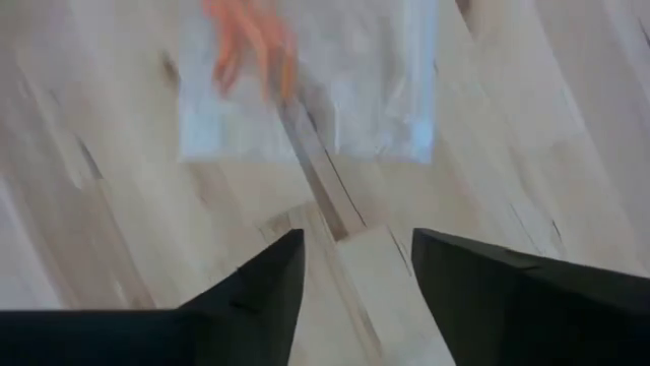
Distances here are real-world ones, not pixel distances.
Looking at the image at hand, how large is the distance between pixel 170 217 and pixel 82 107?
0.087 meters

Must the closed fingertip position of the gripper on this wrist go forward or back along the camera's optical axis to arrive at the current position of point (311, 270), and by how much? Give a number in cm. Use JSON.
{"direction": "forward", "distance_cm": 9.6}

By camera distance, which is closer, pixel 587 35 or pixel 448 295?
pixel 448 295

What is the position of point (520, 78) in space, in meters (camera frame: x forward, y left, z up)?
(0.208, -0.123, 0.068)

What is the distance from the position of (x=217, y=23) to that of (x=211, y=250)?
14.1 cm

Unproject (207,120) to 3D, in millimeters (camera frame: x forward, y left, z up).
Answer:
(204, 74, 40)

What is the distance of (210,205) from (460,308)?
0.165 meters

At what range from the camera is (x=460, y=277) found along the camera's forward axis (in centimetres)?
7.7

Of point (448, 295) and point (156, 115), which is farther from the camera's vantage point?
point (156, 115)

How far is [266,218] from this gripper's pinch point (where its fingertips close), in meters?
0.107

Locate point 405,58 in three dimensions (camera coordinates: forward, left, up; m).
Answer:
(0.206, -0.049, 0.080)

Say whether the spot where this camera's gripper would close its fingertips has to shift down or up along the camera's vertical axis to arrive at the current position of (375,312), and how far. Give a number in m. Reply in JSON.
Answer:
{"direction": "down", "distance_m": 0.061}

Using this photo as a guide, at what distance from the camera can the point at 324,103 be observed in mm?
205

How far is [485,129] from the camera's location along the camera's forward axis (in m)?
0.207

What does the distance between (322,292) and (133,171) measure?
14.0cm

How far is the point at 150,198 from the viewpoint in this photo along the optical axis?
20.3 cm

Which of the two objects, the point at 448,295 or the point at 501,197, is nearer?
the point at 448,295

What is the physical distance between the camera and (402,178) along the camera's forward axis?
8.12 inches

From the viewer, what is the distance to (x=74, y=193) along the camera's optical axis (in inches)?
7.96

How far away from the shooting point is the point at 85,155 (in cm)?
20.2

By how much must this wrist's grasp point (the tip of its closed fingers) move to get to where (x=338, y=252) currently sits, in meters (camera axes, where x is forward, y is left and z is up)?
(0.096, 0.003, -0.023)

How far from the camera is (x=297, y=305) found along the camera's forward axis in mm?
91

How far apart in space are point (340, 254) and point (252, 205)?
0.206 ft

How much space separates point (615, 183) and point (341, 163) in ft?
0.581

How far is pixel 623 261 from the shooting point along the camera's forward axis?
20.9 centimetres
